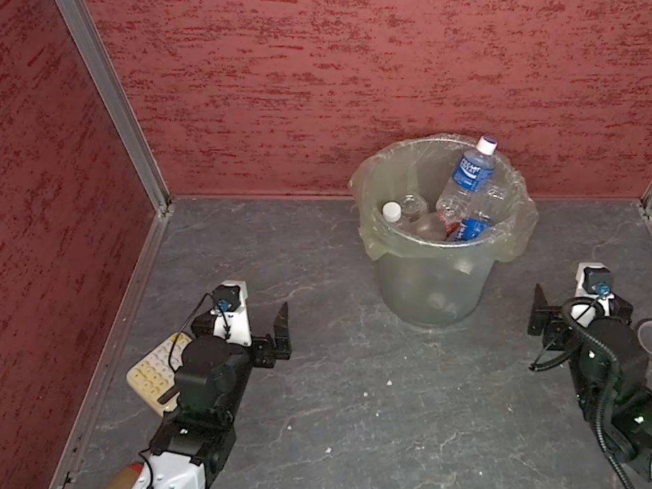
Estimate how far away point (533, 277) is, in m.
1.10
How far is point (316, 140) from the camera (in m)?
1.13
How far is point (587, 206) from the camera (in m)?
1.23
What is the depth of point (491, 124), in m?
1.09
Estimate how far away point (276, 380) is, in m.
0.95
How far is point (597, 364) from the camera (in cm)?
59.7
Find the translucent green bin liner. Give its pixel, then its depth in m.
(436, 193), 0.970 m
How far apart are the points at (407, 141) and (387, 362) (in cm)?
41.5
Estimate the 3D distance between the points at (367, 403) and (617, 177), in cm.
79.1
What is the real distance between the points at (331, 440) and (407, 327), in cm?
26.3
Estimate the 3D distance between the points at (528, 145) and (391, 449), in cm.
70.2
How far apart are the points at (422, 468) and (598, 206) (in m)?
0.75
